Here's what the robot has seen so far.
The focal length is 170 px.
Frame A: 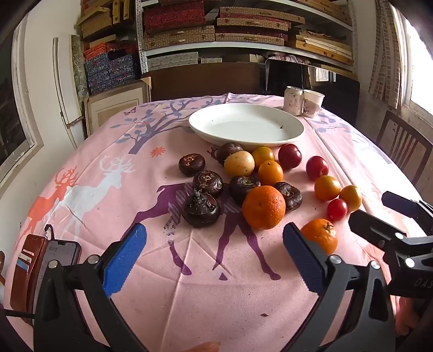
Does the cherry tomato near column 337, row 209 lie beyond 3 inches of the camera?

Yes

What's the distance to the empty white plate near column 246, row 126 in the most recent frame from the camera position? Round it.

About 15 inches

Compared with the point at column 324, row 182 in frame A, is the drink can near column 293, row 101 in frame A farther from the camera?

Yes

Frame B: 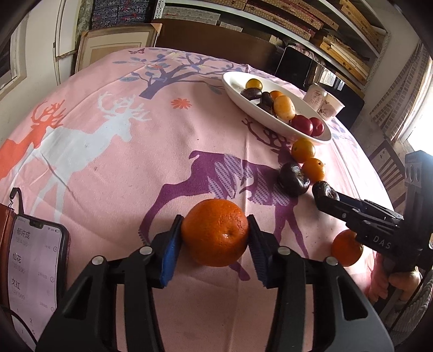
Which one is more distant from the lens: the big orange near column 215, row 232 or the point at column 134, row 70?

The point at column 134, row 70

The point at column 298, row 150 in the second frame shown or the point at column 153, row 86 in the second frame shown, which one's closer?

The point at column 298, row 150 in the second frame shown

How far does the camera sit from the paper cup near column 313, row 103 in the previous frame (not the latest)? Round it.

About 16 inches

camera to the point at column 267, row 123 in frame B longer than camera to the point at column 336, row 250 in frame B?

Yes

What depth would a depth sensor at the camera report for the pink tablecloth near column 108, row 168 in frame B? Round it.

About 5 inches

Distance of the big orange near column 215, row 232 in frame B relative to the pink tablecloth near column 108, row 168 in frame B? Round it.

About 5 inches

